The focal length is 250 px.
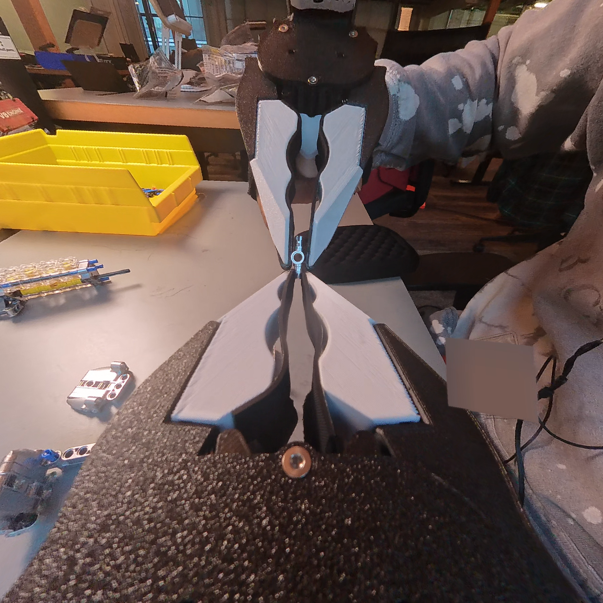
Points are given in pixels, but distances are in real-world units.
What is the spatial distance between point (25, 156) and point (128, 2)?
6.011 m

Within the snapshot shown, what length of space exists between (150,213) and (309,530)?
0.427 metres

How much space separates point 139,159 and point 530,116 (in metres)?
0.614

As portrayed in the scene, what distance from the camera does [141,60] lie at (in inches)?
158.97

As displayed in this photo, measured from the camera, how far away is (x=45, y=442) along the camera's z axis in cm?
18.3

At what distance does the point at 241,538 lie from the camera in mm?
42

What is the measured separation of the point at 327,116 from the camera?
0.497 ft

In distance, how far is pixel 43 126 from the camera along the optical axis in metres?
0.491

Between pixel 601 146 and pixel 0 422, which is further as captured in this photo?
pixel 601 146

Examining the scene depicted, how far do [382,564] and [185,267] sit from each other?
14.37 inches

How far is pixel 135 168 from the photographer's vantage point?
0.507 meters

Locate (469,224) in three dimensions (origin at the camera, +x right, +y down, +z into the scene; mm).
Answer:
(1419, -649, 2131)

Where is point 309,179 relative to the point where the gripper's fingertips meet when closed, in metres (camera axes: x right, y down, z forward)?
(0.006, -0.084, 0.051)

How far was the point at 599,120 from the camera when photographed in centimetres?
20.8

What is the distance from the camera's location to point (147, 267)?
34.5 cm

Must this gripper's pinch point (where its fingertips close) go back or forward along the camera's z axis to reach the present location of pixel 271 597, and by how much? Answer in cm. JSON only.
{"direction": "back", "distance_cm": 11.6}

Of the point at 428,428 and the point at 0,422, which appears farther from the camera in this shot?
the point at 0,422

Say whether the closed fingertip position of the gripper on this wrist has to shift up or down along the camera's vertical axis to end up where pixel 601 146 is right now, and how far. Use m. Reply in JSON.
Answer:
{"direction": "up", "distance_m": 0.116}

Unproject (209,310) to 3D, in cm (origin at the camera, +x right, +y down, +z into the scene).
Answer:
(-10.6, 1.1, 29.0)

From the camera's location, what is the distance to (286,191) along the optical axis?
14.3 cm

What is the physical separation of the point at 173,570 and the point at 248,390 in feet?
0.119

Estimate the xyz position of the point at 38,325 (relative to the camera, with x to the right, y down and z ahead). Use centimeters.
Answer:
(-27.2, 2.5, 26.2)

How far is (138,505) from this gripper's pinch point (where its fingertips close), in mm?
122

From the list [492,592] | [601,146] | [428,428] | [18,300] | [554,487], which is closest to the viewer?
[492,592]

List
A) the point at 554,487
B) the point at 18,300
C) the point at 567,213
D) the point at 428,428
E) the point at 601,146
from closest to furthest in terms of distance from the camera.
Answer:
1. the point at 428,428
2. the point at 554,487
3. the point at 601,146
4. the point at 18,300
5. the point at 567,213

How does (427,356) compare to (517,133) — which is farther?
(517,133)
